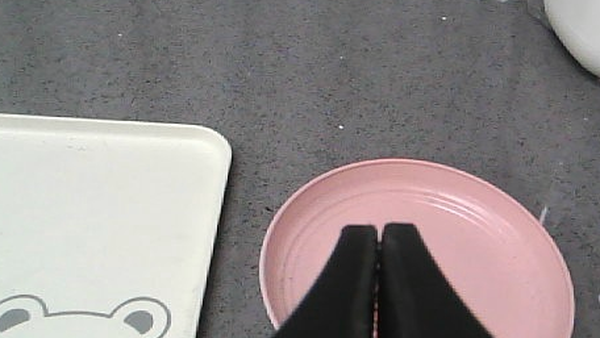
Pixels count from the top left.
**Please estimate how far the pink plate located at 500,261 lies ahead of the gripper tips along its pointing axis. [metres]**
0.279 metres

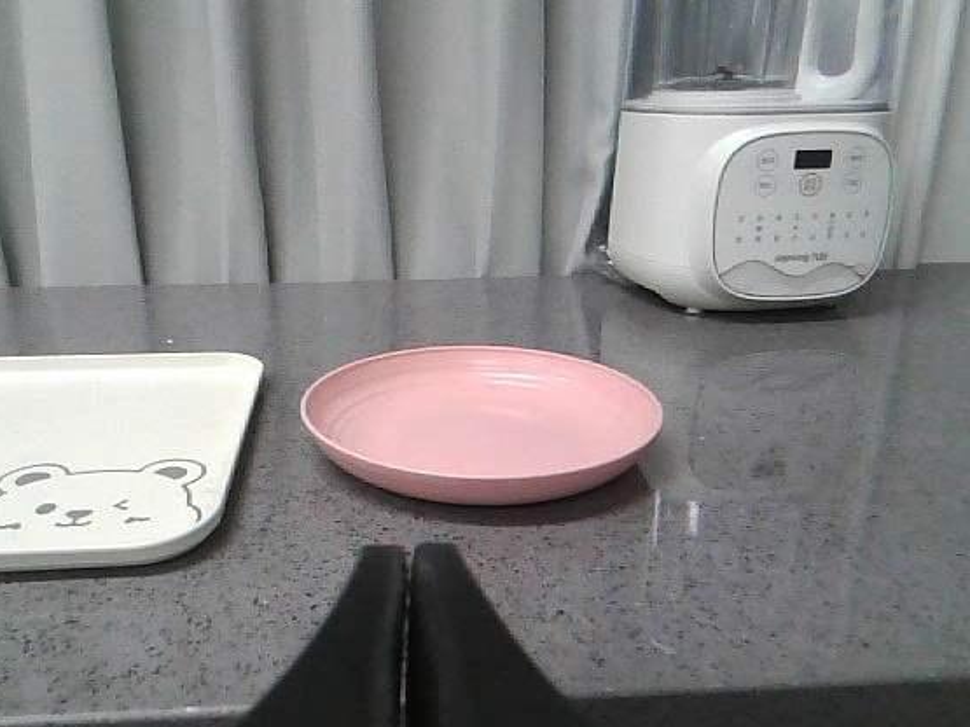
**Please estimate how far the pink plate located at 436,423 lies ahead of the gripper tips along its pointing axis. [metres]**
0.360 metres

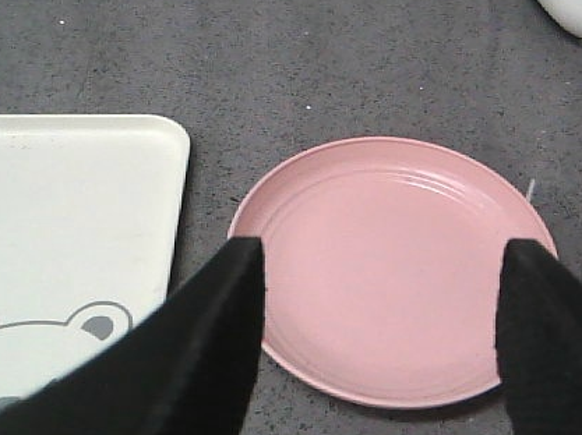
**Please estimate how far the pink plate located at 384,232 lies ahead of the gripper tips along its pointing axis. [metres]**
0.290 metres

